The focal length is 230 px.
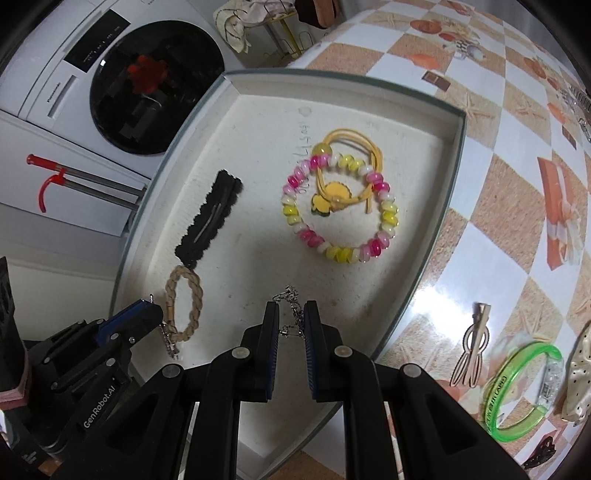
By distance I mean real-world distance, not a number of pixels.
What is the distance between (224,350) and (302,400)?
68 mm

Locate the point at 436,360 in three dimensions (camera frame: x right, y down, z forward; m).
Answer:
(0.091, 0.067, 0.107)

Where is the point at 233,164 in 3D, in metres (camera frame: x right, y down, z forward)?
(-0.048, -0.074, 0.179)

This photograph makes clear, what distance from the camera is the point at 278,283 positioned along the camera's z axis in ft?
0.483

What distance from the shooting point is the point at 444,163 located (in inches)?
4.65

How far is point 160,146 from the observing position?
2.170 feet

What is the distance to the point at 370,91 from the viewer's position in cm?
12.2

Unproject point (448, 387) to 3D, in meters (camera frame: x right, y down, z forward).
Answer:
(0.102, 0.087, 0.099)

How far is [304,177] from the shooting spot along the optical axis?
0.474 ft

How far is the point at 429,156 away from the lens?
0.406ft

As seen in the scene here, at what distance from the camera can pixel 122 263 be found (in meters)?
0.179

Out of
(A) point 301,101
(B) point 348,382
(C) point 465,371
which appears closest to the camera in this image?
(B) point 348,382

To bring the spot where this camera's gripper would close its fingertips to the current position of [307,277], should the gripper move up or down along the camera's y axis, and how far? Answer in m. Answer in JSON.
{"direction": "up", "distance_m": 0.021}

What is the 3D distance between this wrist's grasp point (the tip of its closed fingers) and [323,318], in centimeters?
2.0

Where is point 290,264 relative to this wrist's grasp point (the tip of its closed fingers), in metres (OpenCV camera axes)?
(0.000, -0.028, 0.017)

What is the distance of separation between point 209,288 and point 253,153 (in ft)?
0.374

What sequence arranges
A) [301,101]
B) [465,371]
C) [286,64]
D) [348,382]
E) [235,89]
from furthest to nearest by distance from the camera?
[286,64] → [235,89] → [301,101] → [465,371] → [348,382]

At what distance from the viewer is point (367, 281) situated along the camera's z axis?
128 millimetres

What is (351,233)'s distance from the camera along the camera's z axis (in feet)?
0.442

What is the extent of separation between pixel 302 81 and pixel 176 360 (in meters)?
0.263

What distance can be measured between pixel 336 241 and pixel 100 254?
2.510ft

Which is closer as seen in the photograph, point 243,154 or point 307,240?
point 307,240

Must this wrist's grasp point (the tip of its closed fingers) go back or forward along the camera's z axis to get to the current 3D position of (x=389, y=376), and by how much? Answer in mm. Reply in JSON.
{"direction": "back", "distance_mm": 64}

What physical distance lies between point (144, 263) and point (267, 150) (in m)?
0.164

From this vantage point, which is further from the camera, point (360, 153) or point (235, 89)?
point (235, 89)

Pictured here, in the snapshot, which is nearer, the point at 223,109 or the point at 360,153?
the point at 360,153

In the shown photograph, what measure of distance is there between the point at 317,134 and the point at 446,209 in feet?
0.357
